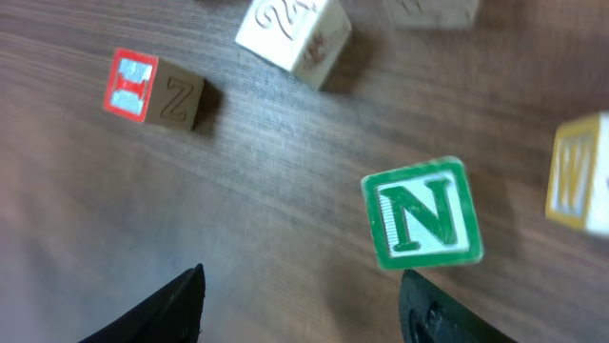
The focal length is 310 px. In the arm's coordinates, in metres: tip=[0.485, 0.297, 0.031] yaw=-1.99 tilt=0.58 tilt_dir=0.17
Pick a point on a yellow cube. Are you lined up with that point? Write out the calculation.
Yellow cube: at (578, 187)
Going straight down, the gripper lands at: (333, 256)
Offset right in the picture ≈ 0.074 m
Offset up in the picture ≈ 0.031 m
Picture right, in the arm's axes = (cos(yaw), sin(yaw)) = (cos(-1.99), sin(-1.99)) = (-0.407, -0.913)
Picture up, in the arm's axes = (-sin(yaw), cos(yaw)) = (0.913, -0.407)
Move = offset right × picture right + offset up × picture up = 0.074 × (-0.407, -0.913) + 0.031 × (0.913, -0.407) = (-0.002, -0.080) m
New position = tip + move = (0.485, 0.297) + (-0.002, -0.080) = (0.483, 0.217) m
Distance to move = √((-0.002)² + (-0.080)²) = 0.080 m
Lined up (within 0.02 m)? 0.080 ≥ 0.02, so no
